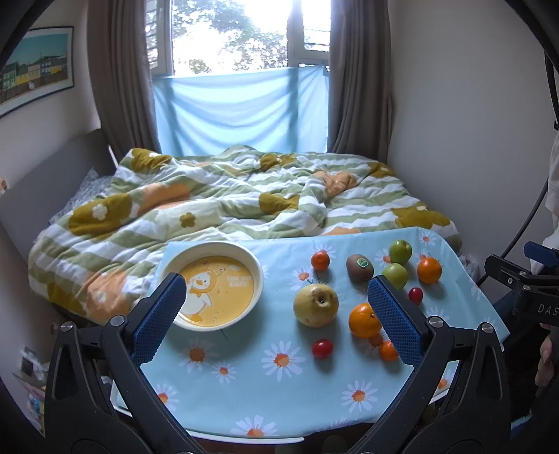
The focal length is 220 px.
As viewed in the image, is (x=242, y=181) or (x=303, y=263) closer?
(x=303, y=263)

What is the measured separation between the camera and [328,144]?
1540mm

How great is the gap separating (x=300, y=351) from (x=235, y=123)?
1.531 m

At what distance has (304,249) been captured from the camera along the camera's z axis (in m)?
0.462

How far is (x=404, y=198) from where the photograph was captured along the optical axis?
866mm

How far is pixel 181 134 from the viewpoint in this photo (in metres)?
1.475

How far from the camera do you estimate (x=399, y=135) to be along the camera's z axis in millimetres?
1199

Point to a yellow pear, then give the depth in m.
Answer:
(316, 305), 0.290 m

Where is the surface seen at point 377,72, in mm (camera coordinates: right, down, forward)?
(685, -971, 1134)

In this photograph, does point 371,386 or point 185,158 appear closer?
point 371,386

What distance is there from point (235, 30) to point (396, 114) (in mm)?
1268

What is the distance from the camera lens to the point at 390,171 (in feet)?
3.796

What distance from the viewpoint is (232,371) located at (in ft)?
0.825

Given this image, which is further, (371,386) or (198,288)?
(198,288)

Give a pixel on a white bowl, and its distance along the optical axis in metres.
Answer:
(257, 266), 0.382 metres

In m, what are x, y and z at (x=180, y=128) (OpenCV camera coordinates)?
(-0.753, -0.655, 1.447)

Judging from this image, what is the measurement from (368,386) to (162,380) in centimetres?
31.0

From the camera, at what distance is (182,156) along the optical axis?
4.543 feet

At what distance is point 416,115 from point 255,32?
3.974 ft
